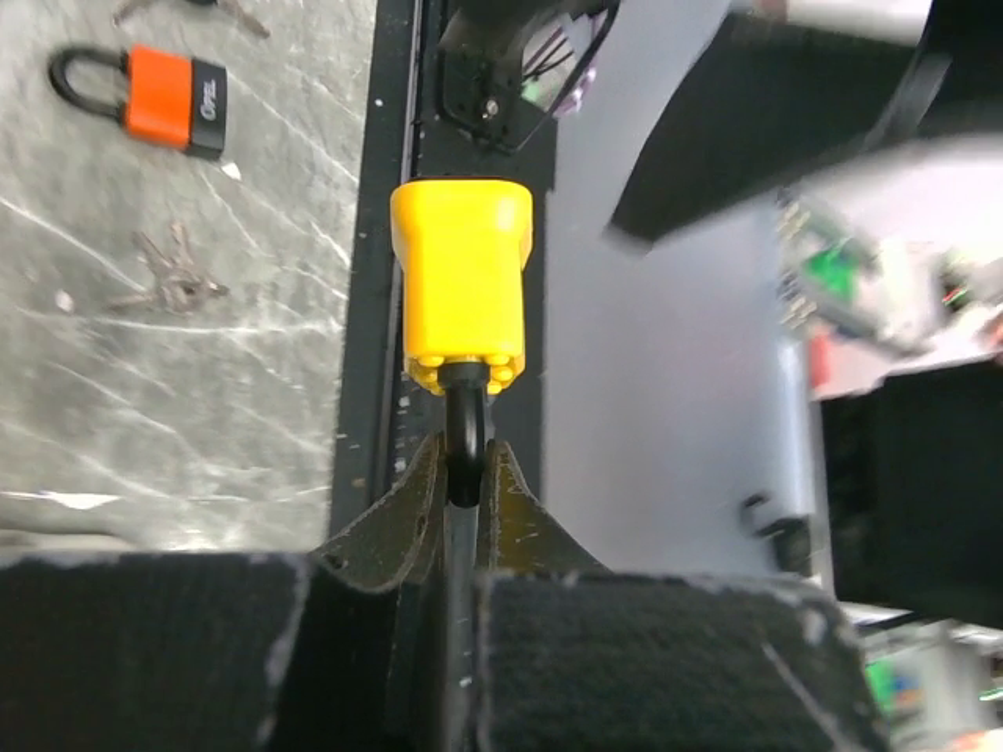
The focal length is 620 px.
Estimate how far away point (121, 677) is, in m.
0.031
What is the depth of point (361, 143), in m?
0.376
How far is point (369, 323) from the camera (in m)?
0.370
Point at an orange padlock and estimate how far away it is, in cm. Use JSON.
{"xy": [176, 105], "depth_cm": 28.8}
